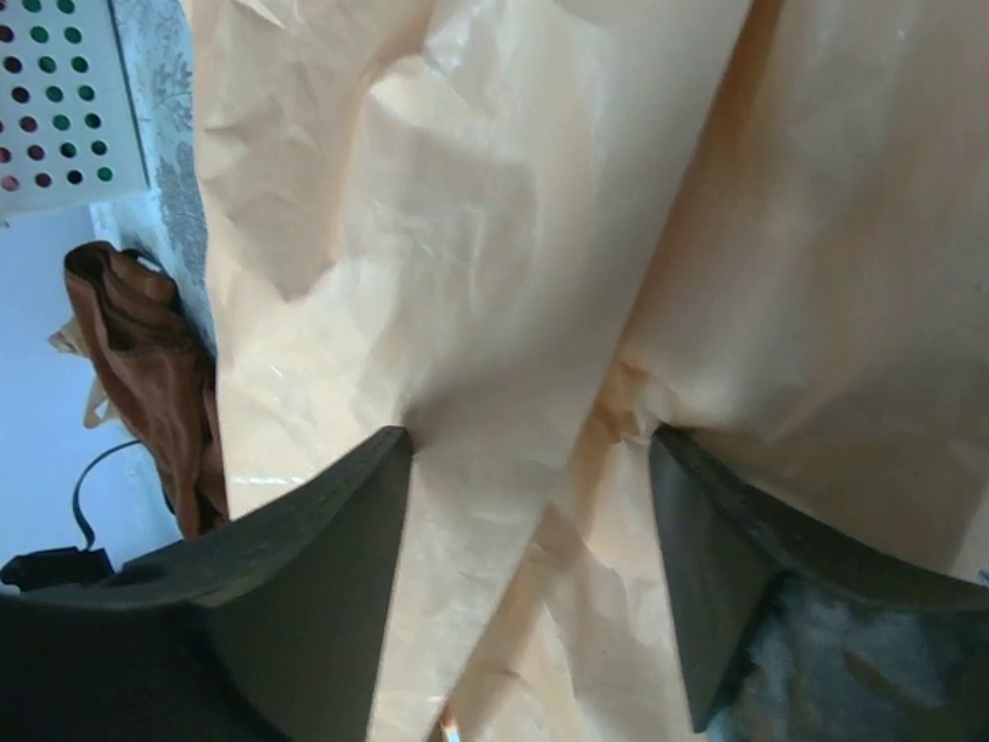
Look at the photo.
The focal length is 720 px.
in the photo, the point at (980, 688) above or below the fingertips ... below
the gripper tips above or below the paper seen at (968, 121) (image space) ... below
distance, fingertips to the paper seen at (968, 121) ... 0.094 m
